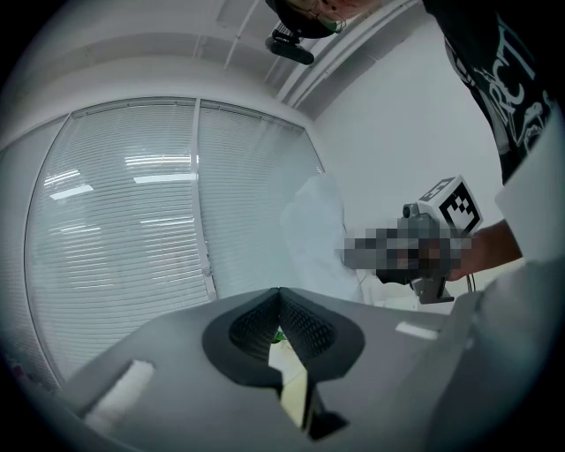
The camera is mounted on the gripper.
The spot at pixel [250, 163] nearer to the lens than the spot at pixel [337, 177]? Yes
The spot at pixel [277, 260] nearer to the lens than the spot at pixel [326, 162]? Yes
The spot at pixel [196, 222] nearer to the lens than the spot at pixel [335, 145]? Yes
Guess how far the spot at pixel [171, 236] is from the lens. About 45.2 cm
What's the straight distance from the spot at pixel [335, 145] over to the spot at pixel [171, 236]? About 153.2 cm
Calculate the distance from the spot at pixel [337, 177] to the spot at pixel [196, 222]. About 123.5 cm
